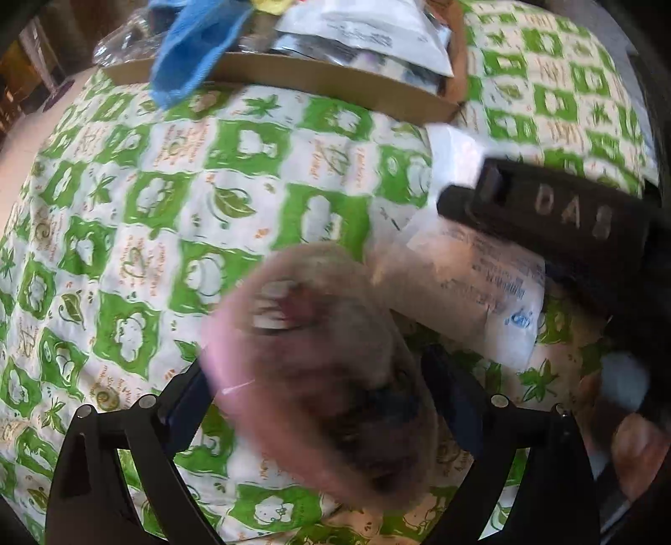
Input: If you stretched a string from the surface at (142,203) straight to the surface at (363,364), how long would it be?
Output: Roughly 13.2 centimetres.
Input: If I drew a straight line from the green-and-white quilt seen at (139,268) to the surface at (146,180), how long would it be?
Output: Roughly 5.0 centimetres.
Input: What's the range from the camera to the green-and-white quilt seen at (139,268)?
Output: Roughly 10.5 centimetres.
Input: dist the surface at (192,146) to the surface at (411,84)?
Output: Roughly 13.9 centimetres.
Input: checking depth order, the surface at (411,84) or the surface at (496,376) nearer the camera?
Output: The surface at (496,376).
